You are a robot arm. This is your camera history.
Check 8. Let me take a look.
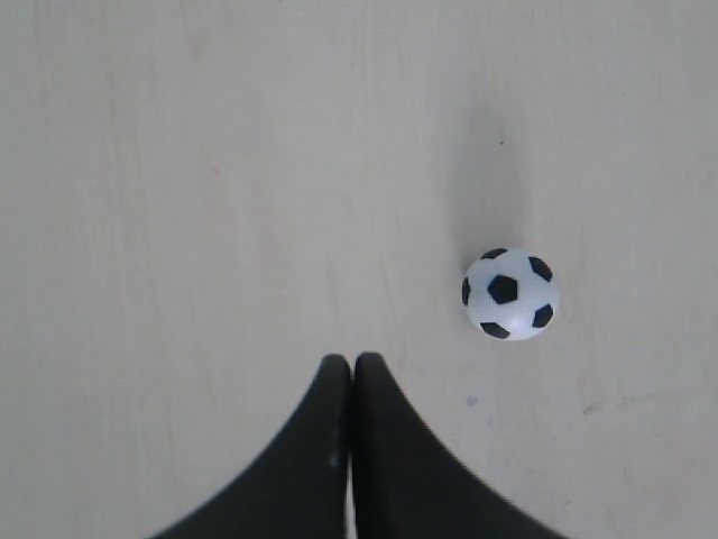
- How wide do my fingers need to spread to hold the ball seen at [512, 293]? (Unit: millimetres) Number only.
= 34
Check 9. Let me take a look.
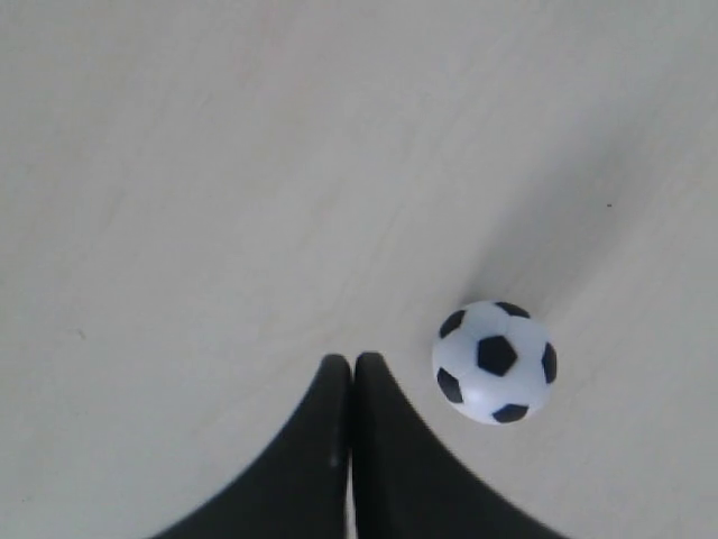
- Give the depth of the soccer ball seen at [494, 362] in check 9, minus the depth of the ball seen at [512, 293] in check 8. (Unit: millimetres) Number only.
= -49
